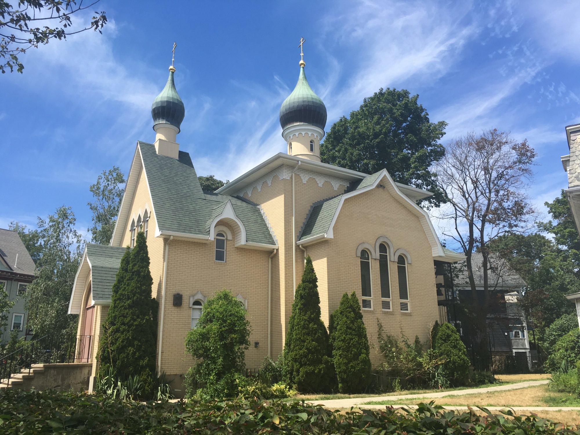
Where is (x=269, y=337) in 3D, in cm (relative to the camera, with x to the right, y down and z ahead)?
(-71, 424, 1652)

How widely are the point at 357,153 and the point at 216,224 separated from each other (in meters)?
14.6

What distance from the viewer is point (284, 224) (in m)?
17.0

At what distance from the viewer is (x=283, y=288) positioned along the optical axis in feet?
53.8

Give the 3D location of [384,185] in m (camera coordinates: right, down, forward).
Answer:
(3.80, -1.27, 18.72)

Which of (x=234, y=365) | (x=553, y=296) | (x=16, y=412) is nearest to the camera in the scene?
(x=16, y=412)

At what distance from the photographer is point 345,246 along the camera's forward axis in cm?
1662

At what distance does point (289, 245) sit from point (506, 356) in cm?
1719

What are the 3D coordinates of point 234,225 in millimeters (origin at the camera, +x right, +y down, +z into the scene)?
(-1994, 285, 16688)

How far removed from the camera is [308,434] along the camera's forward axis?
12.3 feet

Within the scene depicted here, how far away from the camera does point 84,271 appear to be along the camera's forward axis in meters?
18.0

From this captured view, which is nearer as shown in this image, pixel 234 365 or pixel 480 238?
pixel 234 365

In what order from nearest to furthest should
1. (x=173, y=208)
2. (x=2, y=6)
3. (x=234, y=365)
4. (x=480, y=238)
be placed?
(x=2, y=6) → (x=234, y=365) → (x=173, y=208) → (x=480, y=238)

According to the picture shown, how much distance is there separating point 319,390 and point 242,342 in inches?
112

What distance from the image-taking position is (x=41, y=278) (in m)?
28.0

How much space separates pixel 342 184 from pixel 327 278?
5135 millimetres

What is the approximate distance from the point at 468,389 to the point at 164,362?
9804mm

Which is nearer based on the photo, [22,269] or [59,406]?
[59,406]

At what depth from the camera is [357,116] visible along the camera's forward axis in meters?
31.0

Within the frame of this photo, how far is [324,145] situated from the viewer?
31.8 m

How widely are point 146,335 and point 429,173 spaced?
20596 mm

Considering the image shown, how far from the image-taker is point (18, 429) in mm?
3770

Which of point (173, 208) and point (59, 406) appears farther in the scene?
point (173, 208)
